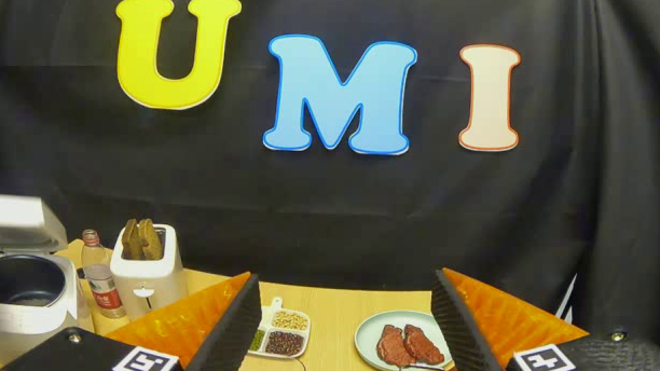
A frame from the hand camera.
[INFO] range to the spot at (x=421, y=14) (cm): 70.8
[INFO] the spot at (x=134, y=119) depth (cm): 73.3
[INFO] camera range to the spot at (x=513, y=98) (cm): 76.8
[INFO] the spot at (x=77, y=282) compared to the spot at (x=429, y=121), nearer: spot at (x=77, y=282)
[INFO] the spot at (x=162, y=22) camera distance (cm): 67.3
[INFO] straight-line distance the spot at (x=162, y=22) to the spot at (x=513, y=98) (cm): 90.9
